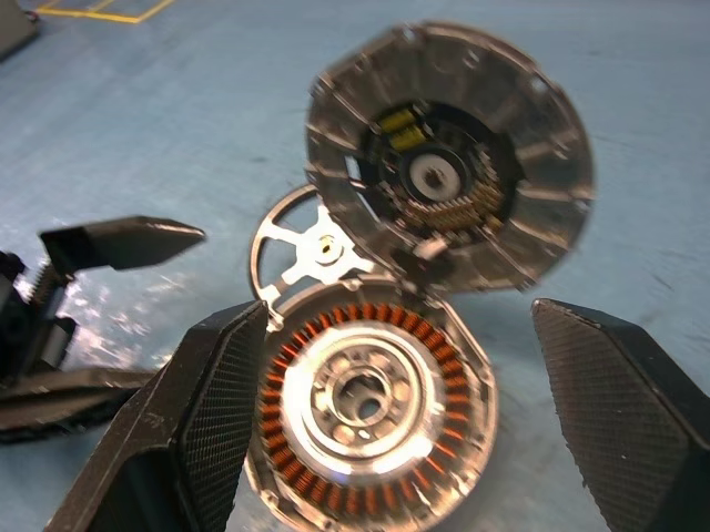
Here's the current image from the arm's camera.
From this vantage point, how far off is the point at (435, 403)?

0.156 meters

So is the point at (231, 499) further from the camera than 0.042 meters, would you say? Yes or no?

yes

what is distance of the point at (427, 324) to the camera

0.168 meters

By how much does the camera's distance to the point at (18, 468) exceed its distance to the point at (578, 441)?

0.127 meters

what is distance of the point at (263, 418) to the camera

0.166 meters

